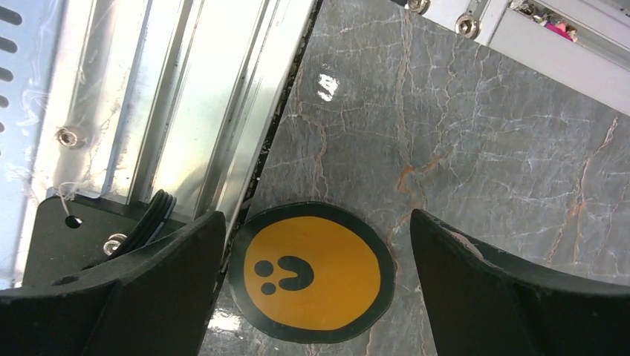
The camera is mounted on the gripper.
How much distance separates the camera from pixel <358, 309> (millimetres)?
Its depth is about 176mm.

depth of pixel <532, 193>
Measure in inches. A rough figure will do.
Its depth is about 7in.

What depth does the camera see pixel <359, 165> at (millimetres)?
Somewhere near 155mm.

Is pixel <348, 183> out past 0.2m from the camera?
No.

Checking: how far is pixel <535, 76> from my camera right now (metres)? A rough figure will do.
It's roughly 0.15m from the lens.

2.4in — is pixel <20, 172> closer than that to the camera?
No.

